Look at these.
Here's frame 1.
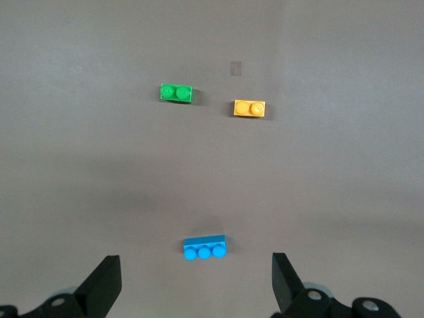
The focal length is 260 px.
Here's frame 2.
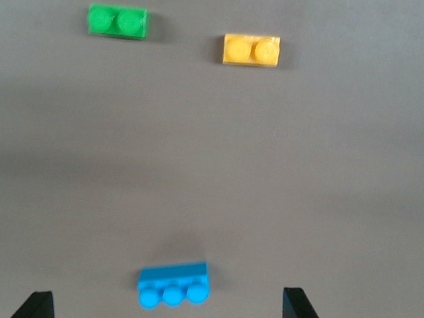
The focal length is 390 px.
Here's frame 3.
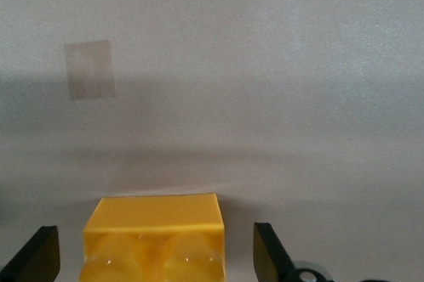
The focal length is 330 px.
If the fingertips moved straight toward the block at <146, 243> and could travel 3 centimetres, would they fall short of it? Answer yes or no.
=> No.
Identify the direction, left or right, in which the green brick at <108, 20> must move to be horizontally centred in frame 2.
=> Right.
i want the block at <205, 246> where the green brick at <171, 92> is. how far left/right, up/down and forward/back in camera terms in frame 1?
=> 6.8 centimetres left / 32.9 centimetres up / 5.5 centimetres back.
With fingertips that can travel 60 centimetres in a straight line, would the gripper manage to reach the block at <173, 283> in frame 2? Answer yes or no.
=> Yes.
